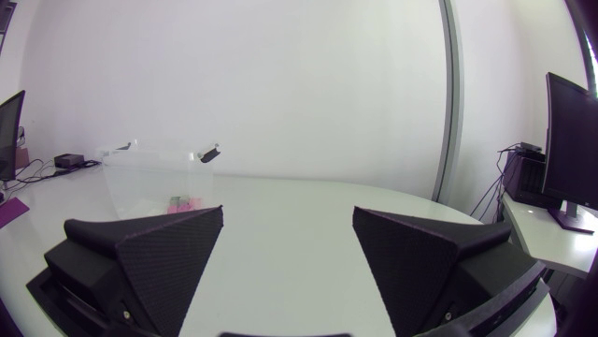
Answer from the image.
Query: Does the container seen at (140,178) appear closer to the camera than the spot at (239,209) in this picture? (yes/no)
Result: Yes.
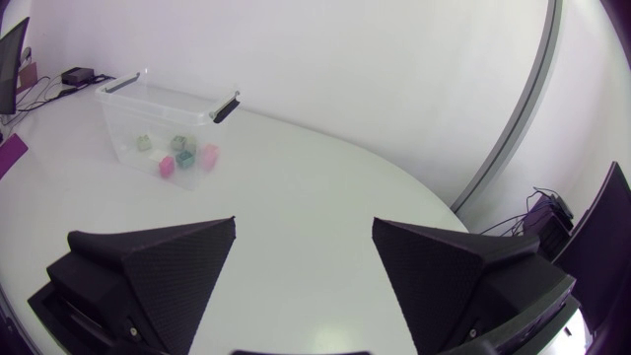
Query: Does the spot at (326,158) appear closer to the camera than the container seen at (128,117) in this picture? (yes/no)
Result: No.
